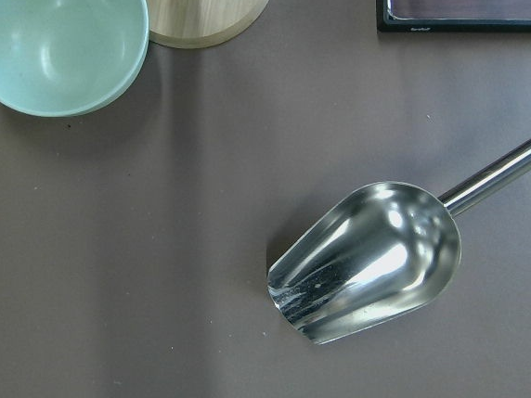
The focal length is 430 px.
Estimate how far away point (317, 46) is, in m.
0.364
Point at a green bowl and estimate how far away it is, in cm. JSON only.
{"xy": [56, 22], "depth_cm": 35.1}
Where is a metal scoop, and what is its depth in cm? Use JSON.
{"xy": [382, 254], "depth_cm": 32.4}
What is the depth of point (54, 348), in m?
0.346
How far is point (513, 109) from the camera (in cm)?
36.1
